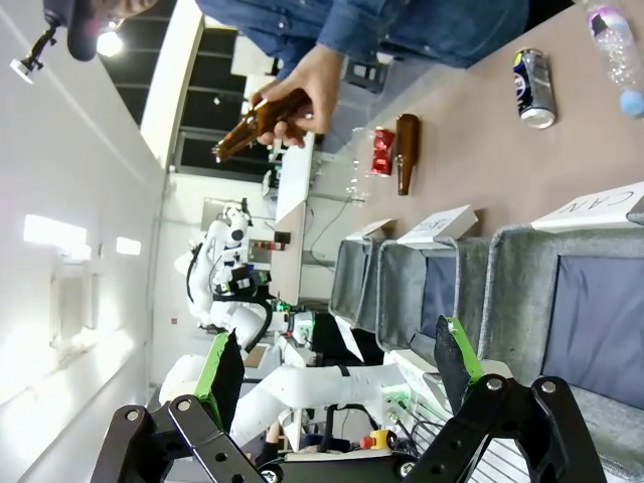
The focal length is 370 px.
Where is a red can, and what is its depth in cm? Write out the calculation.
Pixel: (382, 151)
Opposite edges: (380, 174), (385, 129)
Size in pixels = sqrt((385 - 380)**2 + (174 - 129)**2) = 45 px
Physical size ~ 10.7 cm
Depth = focal length * physical size / size in pixels = 370 * 10.7 / 45 = 88.0 cm
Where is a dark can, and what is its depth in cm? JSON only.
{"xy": [533, 90], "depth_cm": 38.7}
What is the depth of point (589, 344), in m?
0.320
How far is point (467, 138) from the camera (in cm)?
57.7
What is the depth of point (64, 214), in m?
2.466
